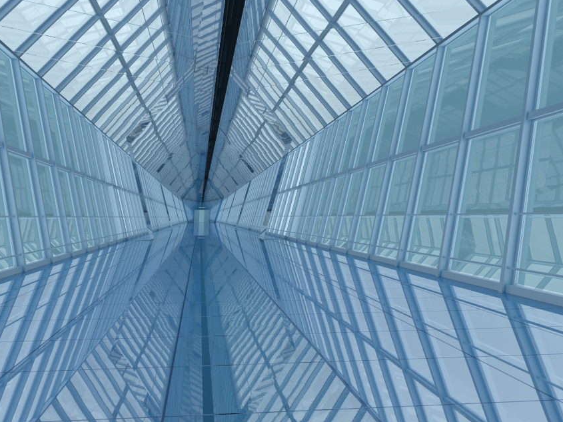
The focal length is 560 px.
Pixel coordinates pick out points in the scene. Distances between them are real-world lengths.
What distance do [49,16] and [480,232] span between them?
28491mm

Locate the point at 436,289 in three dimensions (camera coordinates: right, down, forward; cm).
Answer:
(203, 95, 816)

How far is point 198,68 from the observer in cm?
1058

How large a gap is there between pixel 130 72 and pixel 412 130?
22704 millimetres

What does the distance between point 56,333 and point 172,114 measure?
478 inches

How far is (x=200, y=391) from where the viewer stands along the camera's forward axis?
3565 millimetres

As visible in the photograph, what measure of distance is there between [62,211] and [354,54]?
8.38 metres

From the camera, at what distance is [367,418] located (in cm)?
314

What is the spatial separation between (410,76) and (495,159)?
23.2 meters

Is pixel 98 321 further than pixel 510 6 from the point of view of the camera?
No

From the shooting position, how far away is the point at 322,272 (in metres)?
10.5

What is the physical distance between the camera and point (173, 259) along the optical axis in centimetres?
1366

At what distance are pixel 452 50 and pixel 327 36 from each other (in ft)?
101

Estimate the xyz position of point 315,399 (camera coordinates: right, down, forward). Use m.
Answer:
(0.17, 0.93, 3.44)

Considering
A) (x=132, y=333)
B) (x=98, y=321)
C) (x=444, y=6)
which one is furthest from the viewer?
(x=444, y=6)

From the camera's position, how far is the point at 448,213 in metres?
9.80

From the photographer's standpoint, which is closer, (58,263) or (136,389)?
(136,389)

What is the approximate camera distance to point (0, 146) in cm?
1063

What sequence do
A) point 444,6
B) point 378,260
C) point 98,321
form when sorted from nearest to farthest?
point 98,321 < point 444,6 < point 378,260

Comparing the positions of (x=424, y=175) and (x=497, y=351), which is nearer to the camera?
(x=497, y=351)

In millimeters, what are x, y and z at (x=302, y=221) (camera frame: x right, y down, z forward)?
(843, 367, 23685)

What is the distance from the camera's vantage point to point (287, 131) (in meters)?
22.6

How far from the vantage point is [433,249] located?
3019 cm
